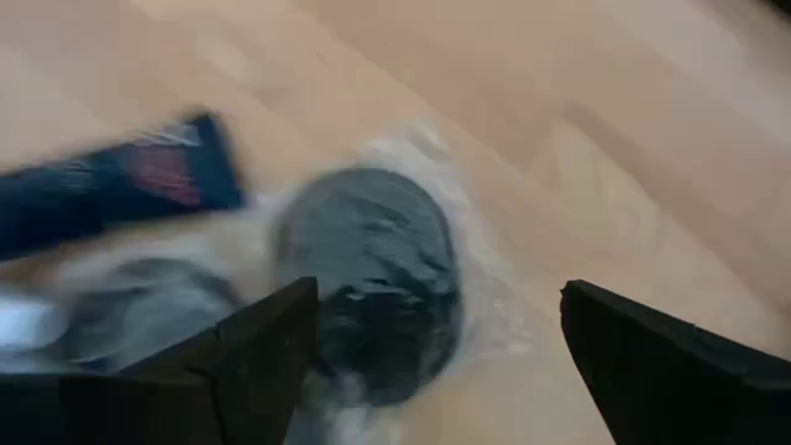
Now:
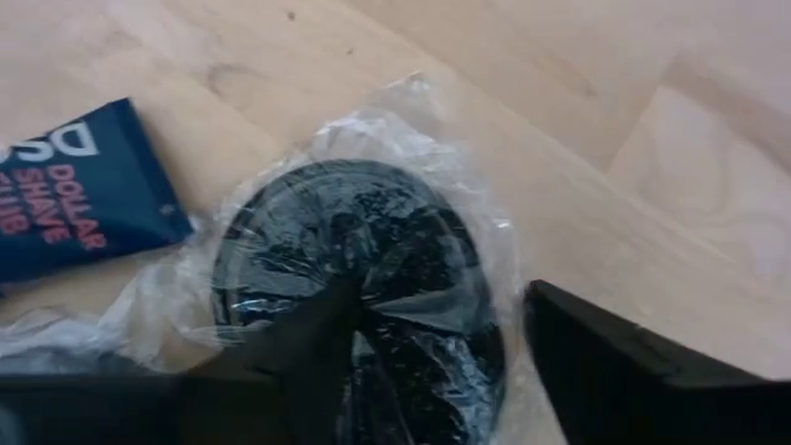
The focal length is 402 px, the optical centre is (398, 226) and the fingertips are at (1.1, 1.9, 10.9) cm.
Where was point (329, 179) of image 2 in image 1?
[363, 181]
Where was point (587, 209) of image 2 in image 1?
[513, 197]
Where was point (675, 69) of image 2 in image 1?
[570, 111]
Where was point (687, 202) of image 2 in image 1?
[576, 195]
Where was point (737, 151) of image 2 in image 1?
[606, 166]
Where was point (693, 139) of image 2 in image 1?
[580, 155]
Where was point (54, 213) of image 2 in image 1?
[171, 181]
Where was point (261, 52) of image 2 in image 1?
[300, 83]
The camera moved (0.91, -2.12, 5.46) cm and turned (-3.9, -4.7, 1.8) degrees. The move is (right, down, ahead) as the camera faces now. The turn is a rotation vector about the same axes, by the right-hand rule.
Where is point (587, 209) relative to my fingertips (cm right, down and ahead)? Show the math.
Same point in image 1: (513, 197)
Lens distortion: small
With the camera's turn undone = (513, 197) rotated by (3.9, 4.7, -1.8) degrees = (549, 164)
Parallax in y = 164 - 209 = -45 px
Pixels from centre = 164 - 226 = -62 px
Depth = (focal length · move down - pixels from centre · move ahead) / parallax = (402 · (-2.12) - (-62) · 5.46) / (-45) = (-852.24 - (-338.52)) / (-45) = -513.72 / (-45) = 11.4 cm
Right of the camera = (x - centre x) · depth / focal length = (587 - 398) · 11.4 / 402 = 5.4 cm
Down from the camera = (y - centre y) · depth / focal length = (209 - 226) · 11.4 / 402 = -0.5 cm
From the fingertips = (right, down, depth) - fingertips = (5.4, -0.5, 11.4) - (1.1, 1.9, 10.9) = (4.3, -2.4, 0.5) cm
Would closing now pinch that exact spot? no
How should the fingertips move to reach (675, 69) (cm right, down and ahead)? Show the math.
Same point in image 1: (570, 111)
Lens distortion: small
With the camera's turn undone = (570, 111) rotated by (3.9, 4.7, -1.8) degrees = (611, 69)
Parallax in x = 611 - 675 = -64 px
Pixels from centre = 611 - 398 = 213 px
Depth = (focal length · move right - pixels from centre · move ahead) / parallax = (402 · 0.91 - 213 · 5.46) / (-64) = (365.82 - 1162.98) / (-64) = -797.16 / (-64) = 12.5 cm
Right of the camera ≈ 8.8 cm
Down from the camera ≈ -4.9 cm
From the fingertips = (right, down, depth) - fingertips = (8.8, -4.9, 12.5) - (1.1, 1.9, 10.9) = (7.7, -6.8, 1.6) cm
Would closing now pinch that exact spot? no
